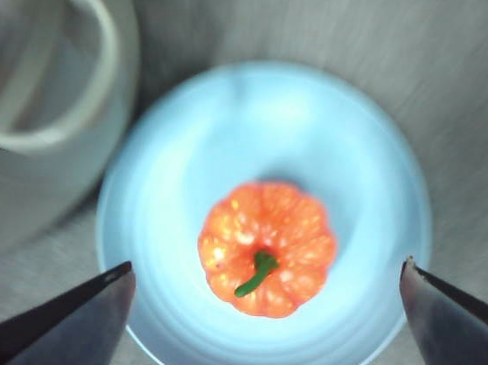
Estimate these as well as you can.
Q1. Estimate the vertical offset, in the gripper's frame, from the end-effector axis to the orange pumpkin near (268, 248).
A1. 1.1 inches down

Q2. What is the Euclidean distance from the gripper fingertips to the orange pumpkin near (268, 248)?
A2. ~2.9 inches

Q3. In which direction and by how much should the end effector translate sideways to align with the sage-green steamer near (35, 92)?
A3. 3.7 inches left

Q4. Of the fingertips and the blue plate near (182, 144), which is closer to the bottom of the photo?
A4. the fingertips

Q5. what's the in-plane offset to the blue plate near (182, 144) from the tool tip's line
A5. 2.3 inches left, 0.4 inches up

